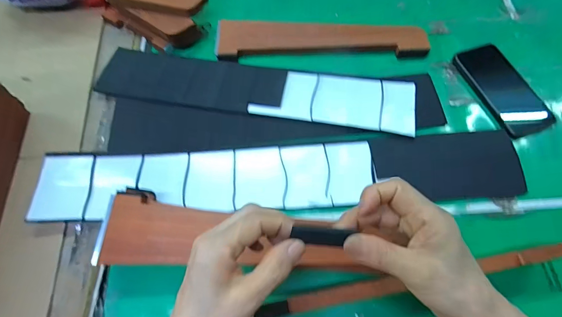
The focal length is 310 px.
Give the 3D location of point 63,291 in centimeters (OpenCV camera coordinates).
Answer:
(-26.3, 16.0, 37.1)

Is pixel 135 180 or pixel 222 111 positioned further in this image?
pixel 222 111

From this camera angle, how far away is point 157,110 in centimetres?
46.4

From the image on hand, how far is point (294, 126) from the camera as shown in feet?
1.49

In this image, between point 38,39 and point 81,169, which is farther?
point 38,39

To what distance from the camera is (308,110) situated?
457mm

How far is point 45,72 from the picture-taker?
1.718ft

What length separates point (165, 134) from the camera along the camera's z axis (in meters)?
0.45

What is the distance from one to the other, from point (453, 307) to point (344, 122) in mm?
294

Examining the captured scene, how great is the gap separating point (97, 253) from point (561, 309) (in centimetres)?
53.7

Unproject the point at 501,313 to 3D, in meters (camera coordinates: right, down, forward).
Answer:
(0.142, 0.099, 0.196)

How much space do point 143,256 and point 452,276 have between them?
305 millimetres

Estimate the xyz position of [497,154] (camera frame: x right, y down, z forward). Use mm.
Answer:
(300, -5, 423)

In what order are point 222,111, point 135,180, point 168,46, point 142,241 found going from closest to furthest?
point 142,241 < point 135,180 < point 222,111 < point 168,46

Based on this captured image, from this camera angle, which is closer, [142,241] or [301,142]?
[142,241]

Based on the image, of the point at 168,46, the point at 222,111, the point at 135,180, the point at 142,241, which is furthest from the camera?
the point at 168,46

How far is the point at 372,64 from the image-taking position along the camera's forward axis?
505 millimetres

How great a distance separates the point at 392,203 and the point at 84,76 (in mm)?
581

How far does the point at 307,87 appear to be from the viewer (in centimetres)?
47.6

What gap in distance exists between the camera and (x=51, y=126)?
48.6cm

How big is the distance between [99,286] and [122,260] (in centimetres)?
6.4

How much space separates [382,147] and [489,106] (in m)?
0.18

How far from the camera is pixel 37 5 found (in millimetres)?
536
